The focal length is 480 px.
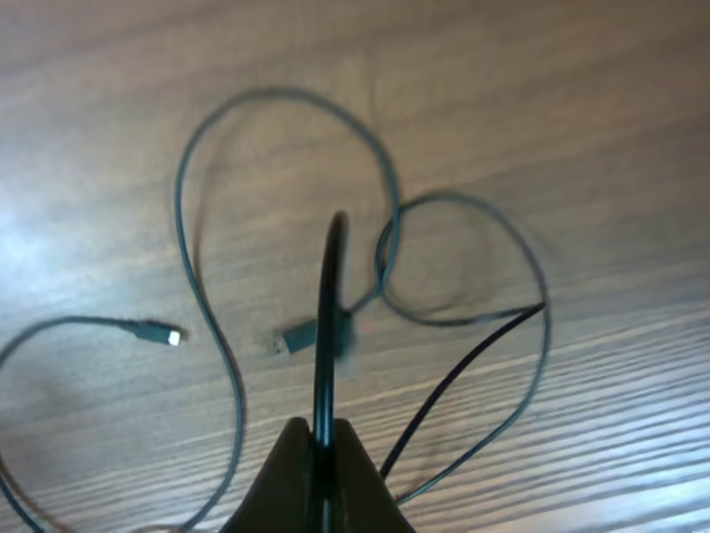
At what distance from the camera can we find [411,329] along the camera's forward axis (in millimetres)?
321

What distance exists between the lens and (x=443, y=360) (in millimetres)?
323

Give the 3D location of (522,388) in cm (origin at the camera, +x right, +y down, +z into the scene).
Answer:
(11.0, 8.1, 32.4)

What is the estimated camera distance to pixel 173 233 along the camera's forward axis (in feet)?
1.035

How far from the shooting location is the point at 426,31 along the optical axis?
0.313 m

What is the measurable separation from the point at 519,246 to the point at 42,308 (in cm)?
32.6

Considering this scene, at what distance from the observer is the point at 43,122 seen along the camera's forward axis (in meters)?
0.311

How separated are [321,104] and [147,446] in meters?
0.261

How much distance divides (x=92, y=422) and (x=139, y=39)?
0.264 meters

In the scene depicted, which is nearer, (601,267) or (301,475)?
(301,475)

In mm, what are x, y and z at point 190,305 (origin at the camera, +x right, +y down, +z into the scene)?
(-112, 27, 318)

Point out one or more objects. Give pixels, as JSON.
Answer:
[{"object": "cable strand", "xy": [380, 274]}]

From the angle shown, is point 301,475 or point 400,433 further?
point 400,433

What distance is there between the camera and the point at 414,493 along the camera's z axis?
0.326 m

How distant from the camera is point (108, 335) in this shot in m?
0.317

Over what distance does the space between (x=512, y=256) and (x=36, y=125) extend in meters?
0.332

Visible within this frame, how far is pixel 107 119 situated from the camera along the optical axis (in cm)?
31.1
